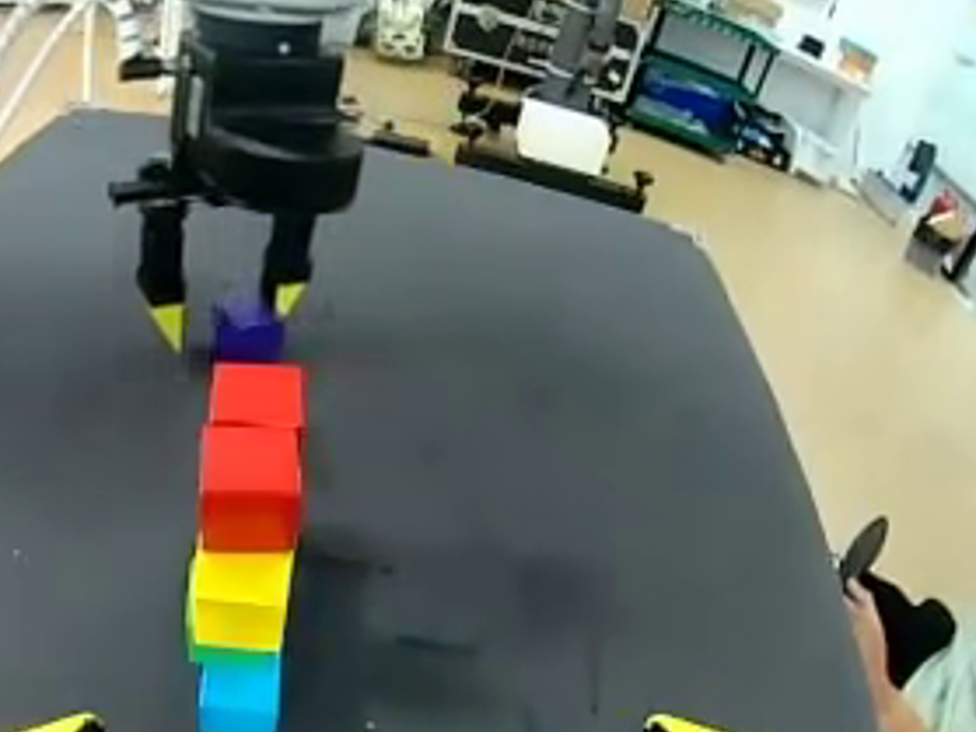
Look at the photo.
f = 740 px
If you slide a card upward over the picture from the bottom, which of the red cube at pixel 250,467 or the yellow cube at pixel 243,590 disappears sooner?
Answer: the yellow cube
If the rule is 'grab the yellow cube at pixel 243,590 unless it is farther from the camera than the small purple cube at pixel 250,334', should the yellow cube at pixel 243,590 be grabbed?
Answer: yes
